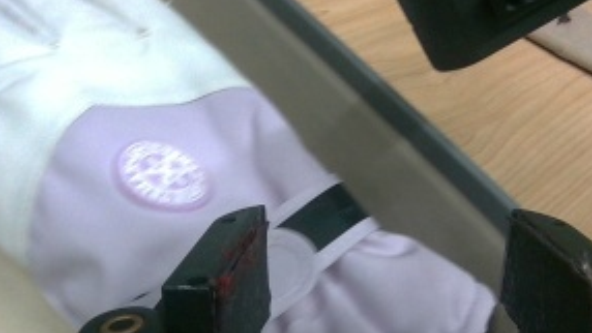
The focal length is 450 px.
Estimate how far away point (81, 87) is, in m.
0.148
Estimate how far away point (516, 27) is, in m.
0.103
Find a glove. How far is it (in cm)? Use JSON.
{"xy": [94, 135], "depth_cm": 14.1}
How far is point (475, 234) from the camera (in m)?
0.165
